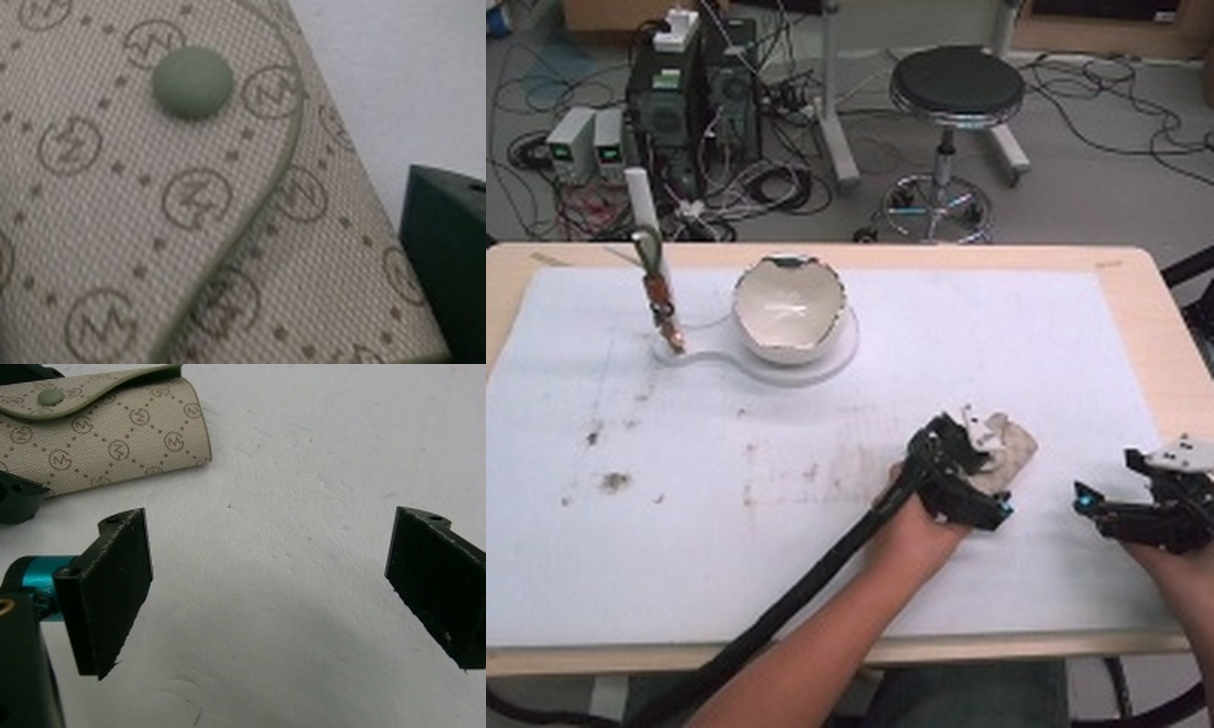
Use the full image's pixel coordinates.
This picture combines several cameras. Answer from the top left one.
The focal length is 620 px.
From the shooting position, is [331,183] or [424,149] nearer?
[331,183]

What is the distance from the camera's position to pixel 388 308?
79 millimetres

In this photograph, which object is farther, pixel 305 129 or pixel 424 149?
pixel 424 149

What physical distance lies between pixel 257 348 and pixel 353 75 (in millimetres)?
74

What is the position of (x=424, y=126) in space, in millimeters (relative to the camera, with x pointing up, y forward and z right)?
(10, 126, 34)

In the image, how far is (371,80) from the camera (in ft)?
0.43

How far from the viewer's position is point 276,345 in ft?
0.23

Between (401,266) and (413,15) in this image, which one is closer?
(401,266)

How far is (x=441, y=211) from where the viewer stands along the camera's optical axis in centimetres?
8.7

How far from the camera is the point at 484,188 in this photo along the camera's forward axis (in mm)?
90

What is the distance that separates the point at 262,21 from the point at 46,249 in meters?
0.04

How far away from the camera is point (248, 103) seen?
3.16 inches

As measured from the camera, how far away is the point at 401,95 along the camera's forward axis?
0.424 feet

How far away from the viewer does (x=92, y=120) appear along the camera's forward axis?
0.256 feet

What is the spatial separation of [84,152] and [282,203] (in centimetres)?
2.6

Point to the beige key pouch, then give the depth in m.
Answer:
(154, 188), 0.074 m

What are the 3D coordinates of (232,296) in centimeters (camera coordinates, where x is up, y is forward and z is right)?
(-1.3, 7.2, -0.2)
